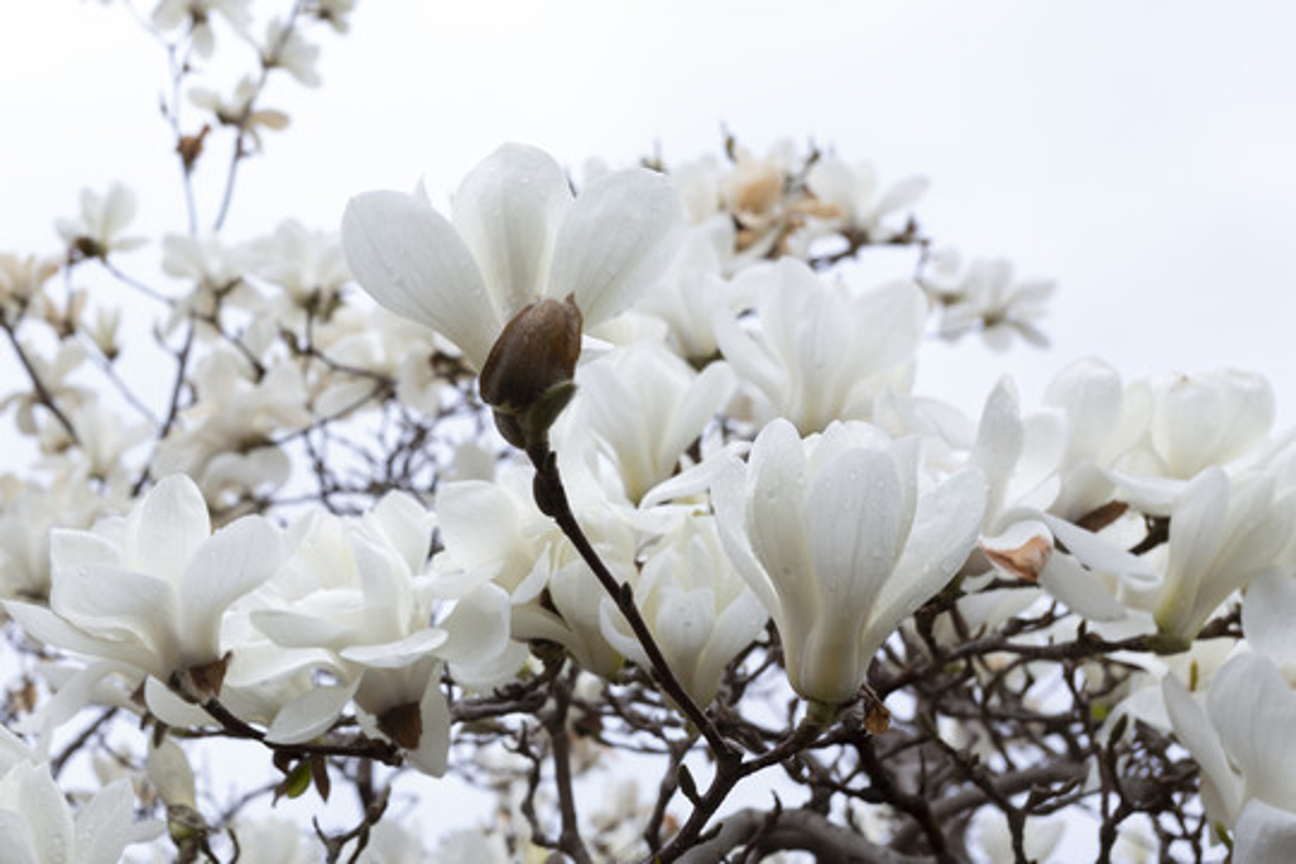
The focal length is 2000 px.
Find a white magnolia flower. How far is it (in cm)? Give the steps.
Position in the image: (512, 246)
Endpoints: (351, 265), (678, 224)
Size in pixels = √((678 - 351)² + (265 - 224)²) = 330 px
True size ≈ 8.5 cm
Depth = focal length × true size / size in pixels = 2000 × 8.5 / 330 = 51.5 cm
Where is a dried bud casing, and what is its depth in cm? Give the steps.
Position in the image: (534, 354)
Endpoints: (493, 406), (572, 298)
Size in pixels = √((572 - 493)² + (406 - 298)²) = 134 px
True size ≈ 3.2 cm
Depth = focal length × true size / size in pixels = 2000 × 3.2 / 134 = 47.8 cm
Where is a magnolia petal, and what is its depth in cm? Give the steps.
Position in the image: (783, 526)
Endpoints: (769, 423), (798, 644)
Size in pixels = √((798 - 769)² + (644 - 423)²) = 223 px
True size ≈ 5.6 cm
Depth = focal length × true size / size in pixels = 2000 × 5.6 / 223 = 50.2 cm
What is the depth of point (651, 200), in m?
0.52
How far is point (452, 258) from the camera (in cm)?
51.1
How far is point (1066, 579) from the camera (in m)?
0.60
